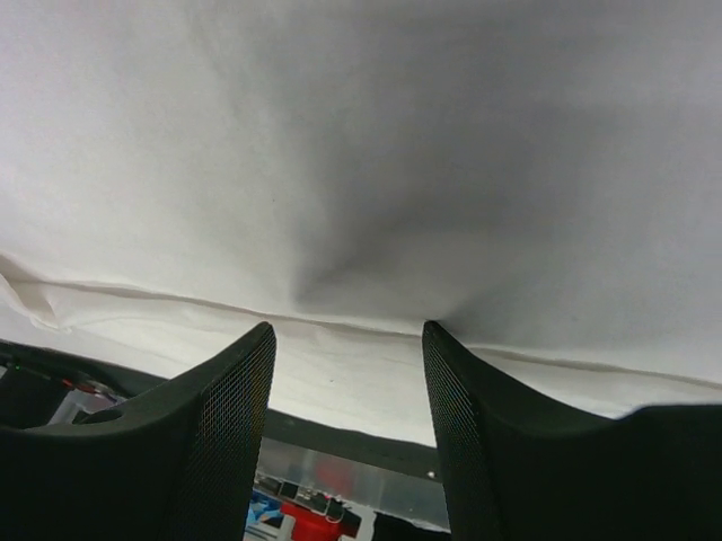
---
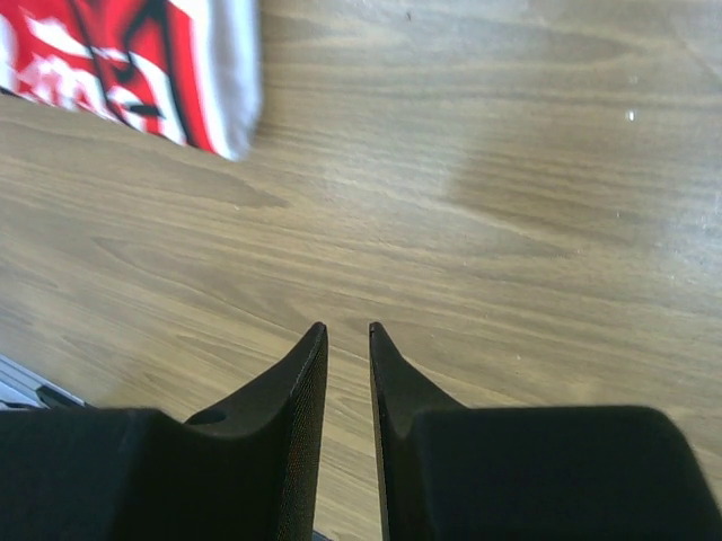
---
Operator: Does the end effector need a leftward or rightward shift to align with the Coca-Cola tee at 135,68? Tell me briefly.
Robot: Should be left.
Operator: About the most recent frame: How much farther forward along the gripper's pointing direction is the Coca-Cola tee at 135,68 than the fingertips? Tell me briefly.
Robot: 12.8 centimetres in the pointing direction.
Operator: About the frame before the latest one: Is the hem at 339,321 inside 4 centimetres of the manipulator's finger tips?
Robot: yes
